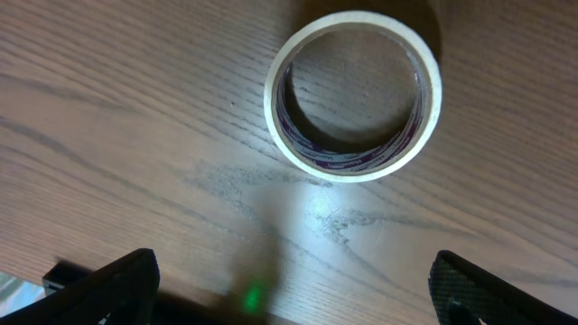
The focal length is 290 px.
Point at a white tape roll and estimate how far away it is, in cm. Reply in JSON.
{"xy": [362, 166], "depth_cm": 17.2}
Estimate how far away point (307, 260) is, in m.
0.243
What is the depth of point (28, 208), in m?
0.270
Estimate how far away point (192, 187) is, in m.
0.226
